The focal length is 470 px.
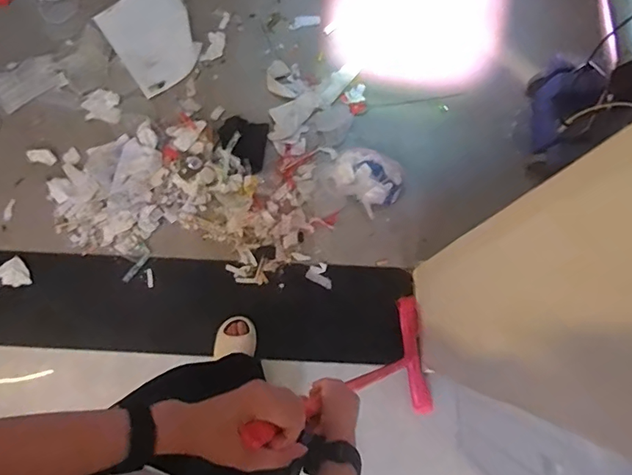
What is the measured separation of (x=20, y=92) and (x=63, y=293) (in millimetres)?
726

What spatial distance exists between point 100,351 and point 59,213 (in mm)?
473

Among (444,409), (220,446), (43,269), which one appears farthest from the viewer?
(43,269)

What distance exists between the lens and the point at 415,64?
162.3 centimetres

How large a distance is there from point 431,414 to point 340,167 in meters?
0.80

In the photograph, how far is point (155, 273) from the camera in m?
1.52

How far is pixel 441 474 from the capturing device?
1.42 m

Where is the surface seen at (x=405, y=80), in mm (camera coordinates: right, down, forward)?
(306, -536, 1619)

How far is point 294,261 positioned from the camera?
1.51 meters

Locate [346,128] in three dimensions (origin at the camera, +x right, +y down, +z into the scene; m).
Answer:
(0.101, -0.366, 1.586)

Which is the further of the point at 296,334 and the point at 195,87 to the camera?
the point at 195,87

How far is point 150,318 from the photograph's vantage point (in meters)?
1.50

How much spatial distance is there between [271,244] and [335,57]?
0.69m

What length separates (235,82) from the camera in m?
1.65

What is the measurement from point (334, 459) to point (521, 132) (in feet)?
4.67

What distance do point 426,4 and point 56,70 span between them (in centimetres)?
133.1

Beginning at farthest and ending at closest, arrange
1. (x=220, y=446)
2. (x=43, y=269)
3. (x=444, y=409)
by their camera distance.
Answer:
(x=43, y=269), (x=444, y=409), (x=220, y=446)

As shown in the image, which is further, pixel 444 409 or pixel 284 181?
pixel 284 181

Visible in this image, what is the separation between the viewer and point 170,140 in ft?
5.13

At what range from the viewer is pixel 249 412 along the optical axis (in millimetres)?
491

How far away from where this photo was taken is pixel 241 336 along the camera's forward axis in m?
1.43

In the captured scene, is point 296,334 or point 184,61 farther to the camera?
point 184,61

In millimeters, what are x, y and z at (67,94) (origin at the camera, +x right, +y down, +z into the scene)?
(-880, -506, 1662)
